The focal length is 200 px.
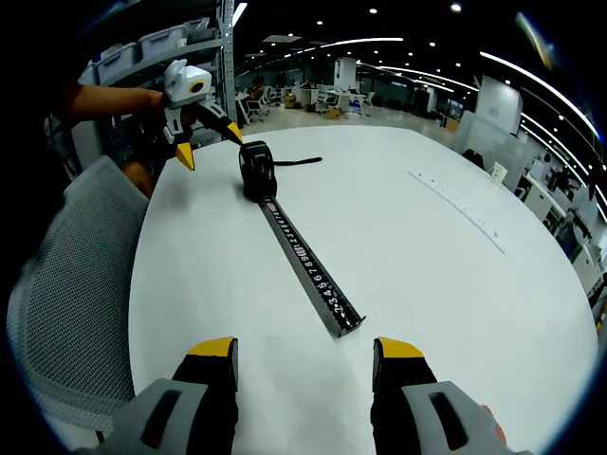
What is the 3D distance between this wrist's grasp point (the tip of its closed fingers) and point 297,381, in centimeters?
5.7

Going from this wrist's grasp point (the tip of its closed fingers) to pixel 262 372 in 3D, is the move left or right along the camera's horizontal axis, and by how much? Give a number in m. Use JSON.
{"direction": "left", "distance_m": 0.042}

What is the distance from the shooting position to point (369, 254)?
23.8cm

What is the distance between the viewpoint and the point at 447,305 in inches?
7.30

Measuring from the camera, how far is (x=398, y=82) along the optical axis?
379.0cm

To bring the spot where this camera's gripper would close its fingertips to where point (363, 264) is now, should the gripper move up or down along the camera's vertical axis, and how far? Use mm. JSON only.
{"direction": "up", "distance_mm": 35}

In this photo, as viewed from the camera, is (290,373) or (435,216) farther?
(435,216)

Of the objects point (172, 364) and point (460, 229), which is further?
point (460, 229)

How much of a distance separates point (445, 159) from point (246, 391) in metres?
0.813

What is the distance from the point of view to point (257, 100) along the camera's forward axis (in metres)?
3.459

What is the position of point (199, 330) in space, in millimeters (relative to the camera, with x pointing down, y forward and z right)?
(86, 162, -104)

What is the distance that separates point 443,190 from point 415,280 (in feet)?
0.988

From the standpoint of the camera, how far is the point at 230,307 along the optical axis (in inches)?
7.22

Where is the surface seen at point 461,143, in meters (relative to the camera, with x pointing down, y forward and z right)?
(-0.535, 0.752, 0.843)

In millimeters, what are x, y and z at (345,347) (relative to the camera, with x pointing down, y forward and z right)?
(95, 161, 35)

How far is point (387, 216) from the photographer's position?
293 millimetres

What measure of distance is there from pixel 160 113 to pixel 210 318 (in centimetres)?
35.0

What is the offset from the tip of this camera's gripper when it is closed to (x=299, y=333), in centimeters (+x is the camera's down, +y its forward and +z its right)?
(2.2, 4.4, -1.1)

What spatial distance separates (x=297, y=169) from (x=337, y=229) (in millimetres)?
191

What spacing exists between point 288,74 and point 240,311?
6.143 metres

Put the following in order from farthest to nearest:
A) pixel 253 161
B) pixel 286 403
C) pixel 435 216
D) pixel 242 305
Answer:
pixel 435 216 → pixel 253 161 → pixel 242 305 → pixel 286 403

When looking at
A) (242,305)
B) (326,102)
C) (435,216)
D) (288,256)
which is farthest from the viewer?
(326,102)

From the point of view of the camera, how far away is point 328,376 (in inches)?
5.58

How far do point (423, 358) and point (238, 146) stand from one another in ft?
1.980

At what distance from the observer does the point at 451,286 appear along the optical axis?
20.3 cm

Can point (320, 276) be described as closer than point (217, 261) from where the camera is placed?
Yes

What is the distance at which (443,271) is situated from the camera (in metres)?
0.220
